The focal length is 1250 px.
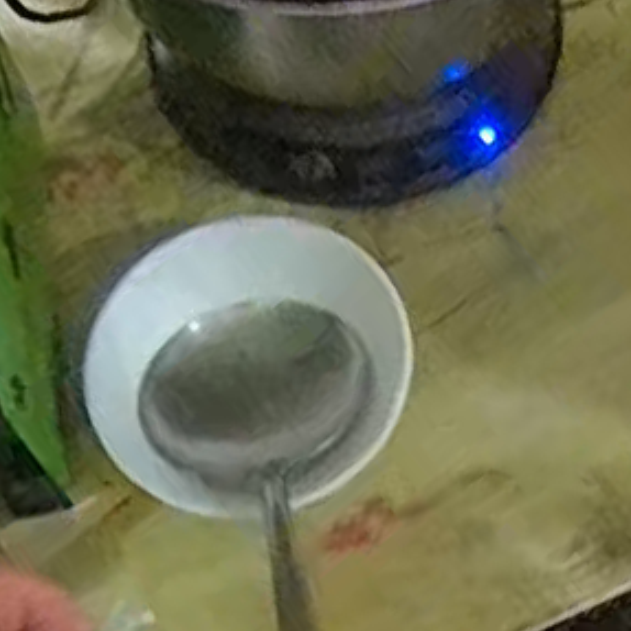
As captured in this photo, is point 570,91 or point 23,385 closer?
point 23,385

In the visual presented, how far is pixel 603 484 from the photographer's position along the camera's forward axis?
64.4cm

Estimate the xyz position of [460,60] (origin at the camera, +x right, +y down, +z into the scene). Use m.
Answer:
(0.076, -0.134, 0.645)

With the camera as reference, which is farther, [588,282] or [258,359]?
[588,282]

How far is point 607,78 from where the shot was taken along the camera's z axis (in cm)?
77.0

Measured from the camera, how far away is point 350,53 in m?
0.625

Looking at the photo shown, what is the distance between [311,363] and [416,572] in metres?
0.117

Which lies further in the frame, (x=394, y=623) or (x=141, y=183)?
(x=141, y=183)

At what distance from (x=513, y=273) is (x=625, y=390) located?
3.68 inches

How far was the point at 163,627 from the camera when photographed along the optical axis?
0.635 m

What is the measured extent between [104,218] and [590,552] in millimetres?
336

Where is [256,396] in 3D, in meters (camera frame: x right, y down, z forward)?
(-0.029, 0.040, 0.631)

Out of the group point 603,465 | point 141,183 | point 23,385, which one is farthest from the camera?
point 141,183

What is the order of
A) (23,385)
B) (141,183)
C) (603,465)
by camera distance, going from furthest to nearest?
(141,183)
(603,465)
(23,385)

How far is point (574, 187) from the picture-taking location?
737mm

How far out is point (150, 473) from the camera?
0.615 m

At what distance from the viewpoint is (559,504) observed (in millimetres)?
642

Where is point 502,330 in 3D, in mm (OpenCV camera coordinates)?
(105, 9, 696)

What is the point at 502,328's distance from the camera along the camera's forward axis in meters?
0.697

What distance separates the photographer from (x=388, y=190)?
2.331 feet

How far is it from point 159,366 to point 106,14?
0.270 meters

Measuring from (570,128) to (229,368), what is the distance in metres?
0.269

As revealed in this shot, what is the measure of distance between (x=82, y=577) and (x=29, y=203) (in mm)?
192
